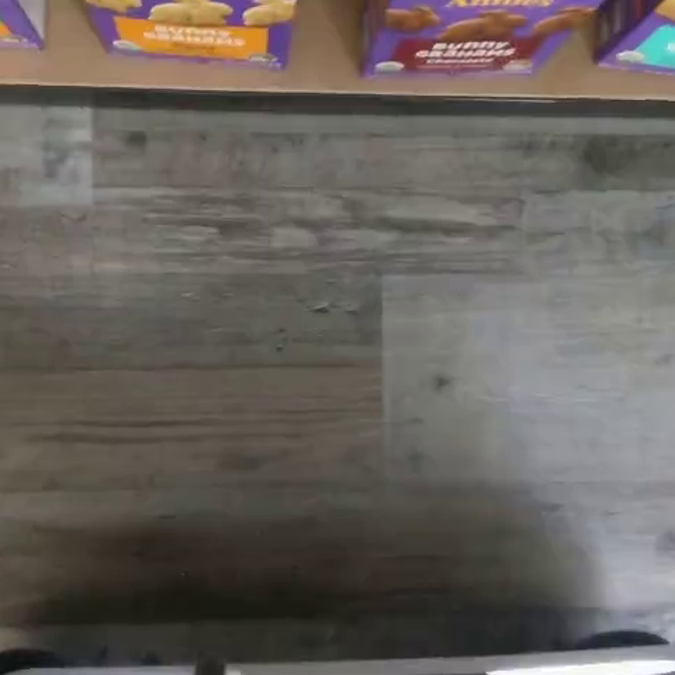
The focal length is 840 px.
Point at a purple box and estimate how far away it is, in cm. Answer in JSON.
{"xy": [446, 35], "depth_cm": 58.7}
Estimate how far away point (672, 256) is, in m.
0.758
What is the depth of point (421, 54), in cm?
62.1
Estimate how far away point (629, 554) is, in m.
0.752
